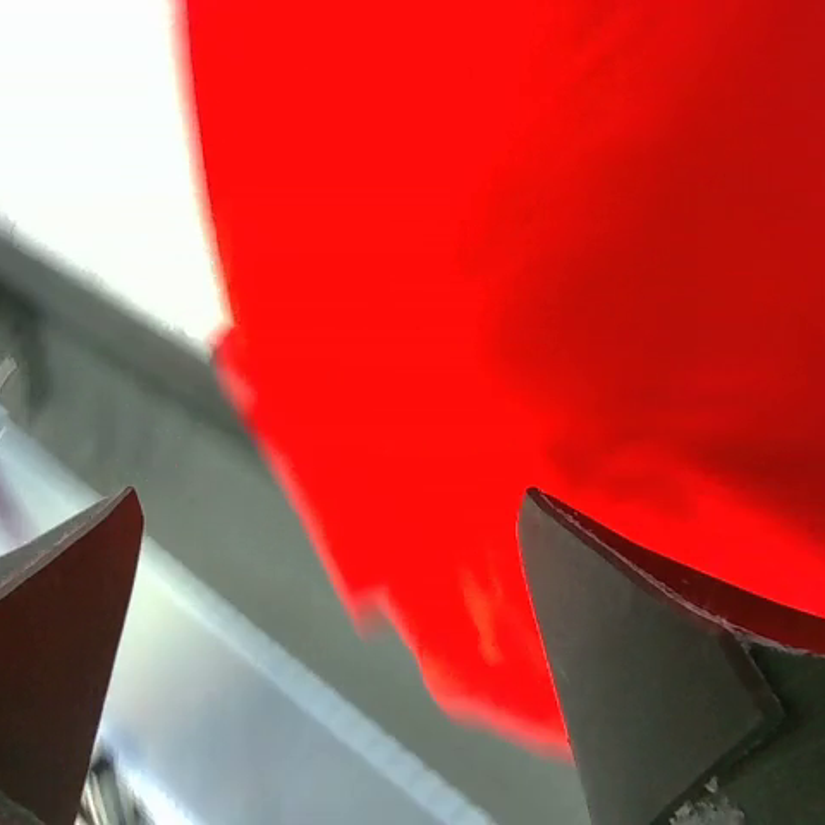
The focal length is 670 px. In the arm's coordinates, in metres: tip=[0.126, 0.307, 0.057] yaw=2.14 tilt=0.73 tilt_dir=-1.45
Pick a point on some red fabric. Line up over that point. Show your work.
Red fabric: at (559, 248)
Spot straight below the gripper: (441, 414)
Error right in the picture ≈ 0.026 m
Error up in the picture ≈ 0.053 m
Picture right, in the arm's axes = (cos(yaw), sin(yaw)) = (cos(2.14), sin(2.14)) = (-0.539, 0.842)
Picture up, in the arm's axes = (-sin(yaw), cos(yaw)) = (-0.842, -0.539)
Move = error right · picture right + error up · picture up = 0.026 · (-0.539, 0.842) + 0.053 · (-0.842, -0.539) = (-0.059, -0.007) m
Goal = tip + move = (0.126, 0.307) + (-0.059, -0.007) = (0.067, 0.300) m
Distance to move = √((-0.059)² + (-0.007)²) = 0.059 m
Lined up to begin with (within 0.02 m)? 0.059 ≥ 0.02, so no
